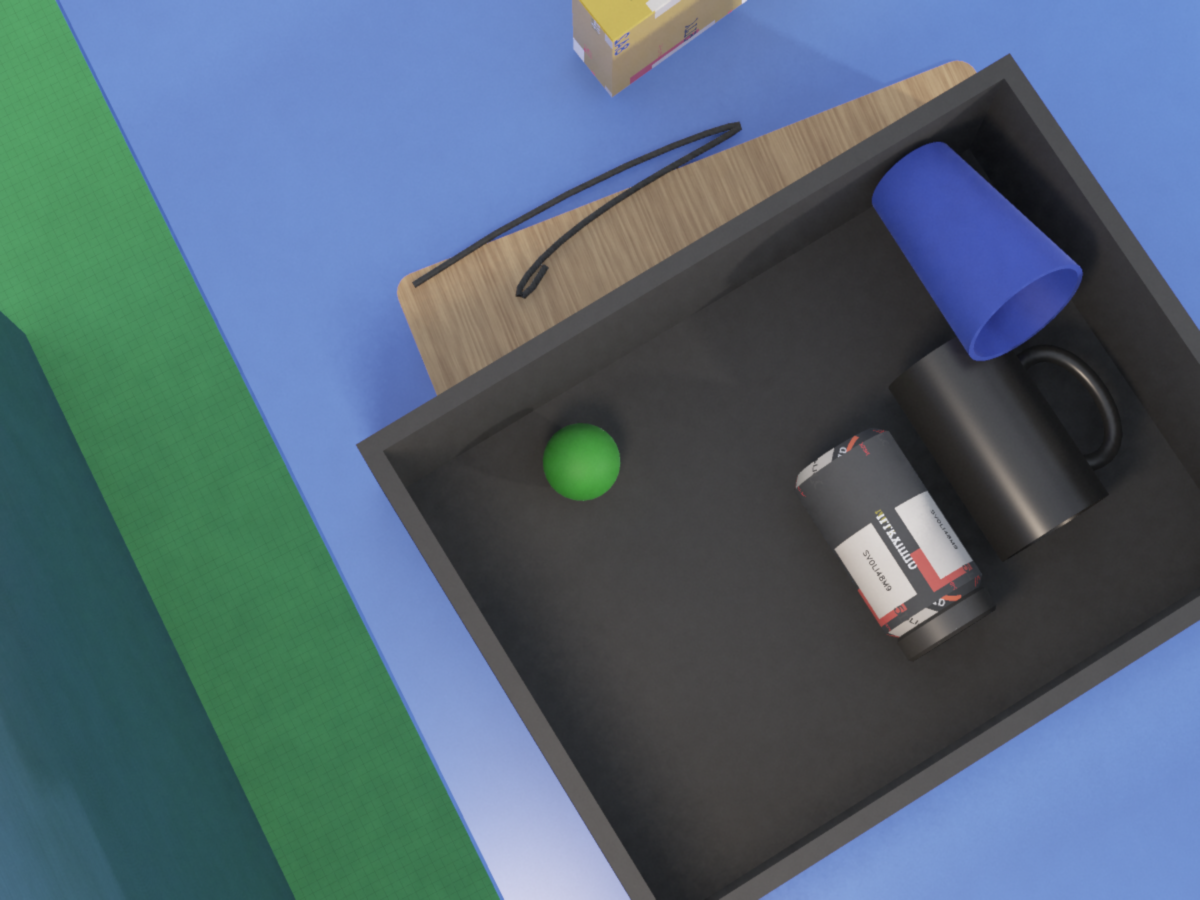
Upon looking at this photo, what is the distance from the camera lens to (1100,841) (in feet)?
4.039

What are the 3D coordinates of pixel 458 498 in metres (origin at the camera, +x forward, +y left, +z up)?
(1.262, 0.079, -0.027)

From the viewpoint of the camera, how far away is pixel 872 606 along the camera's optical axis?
1.213 metres

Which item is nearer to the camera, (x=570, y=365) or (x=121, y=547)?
(x=570, y=365)

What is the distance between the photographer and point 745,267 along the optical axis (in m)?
1.246

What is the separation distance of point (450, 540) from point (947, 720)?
29.2 centimetres

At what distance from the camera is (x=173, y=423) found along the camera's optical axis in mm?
2141

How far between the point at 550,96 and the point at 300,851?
38.61 inches

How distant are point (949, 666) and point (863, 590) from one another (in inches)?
2.91

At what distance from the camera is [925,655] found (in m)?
1.245

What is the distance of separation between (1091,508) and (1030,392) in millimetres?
90

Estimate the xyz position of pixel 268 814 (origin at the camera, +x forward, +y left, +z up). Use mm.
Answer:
(2073, 305, -335)

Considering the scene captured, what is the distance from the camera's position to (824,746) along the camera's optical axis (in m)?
1.236

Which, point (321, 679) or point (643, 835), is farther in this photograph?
point (321, 679)

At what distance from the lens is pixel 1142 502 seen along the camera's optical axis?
1.261 metres

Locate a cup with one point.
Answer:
(974, 251)

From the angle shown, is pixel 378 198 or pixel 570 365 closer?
pixel 570 365

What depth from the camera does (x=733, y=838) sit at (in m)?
1.227
